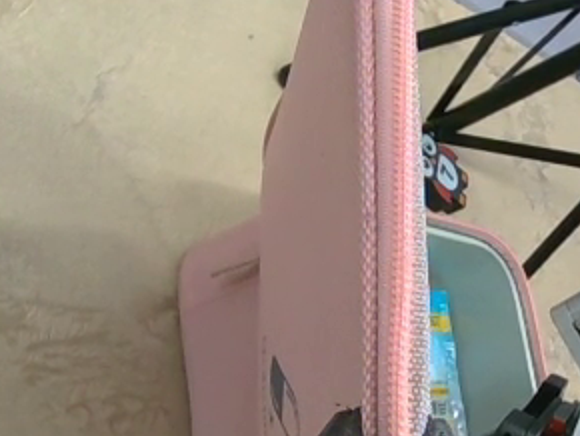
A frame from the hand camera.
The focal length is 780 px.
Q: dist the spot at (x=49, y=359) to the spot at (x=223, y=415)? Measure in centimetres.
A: Estimated: 8.3 centimetres.
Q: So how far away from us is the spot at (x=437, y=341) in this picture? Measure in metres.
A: The spot at (x=437, y=341) sits about 0.532 metres away.
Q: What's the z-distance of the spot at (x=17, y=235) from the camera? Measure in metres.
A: Depth: 0.390 metres.
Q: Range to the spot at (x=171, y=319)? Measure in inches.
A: Around 16.8 inches.
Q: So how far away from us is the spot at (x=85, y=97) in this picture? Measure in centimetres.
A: The camera is 44.5 centimetres from the spot at (x=85, y=97).
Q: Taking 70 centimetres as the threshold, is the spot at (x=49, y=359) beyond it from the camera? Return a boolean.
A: false
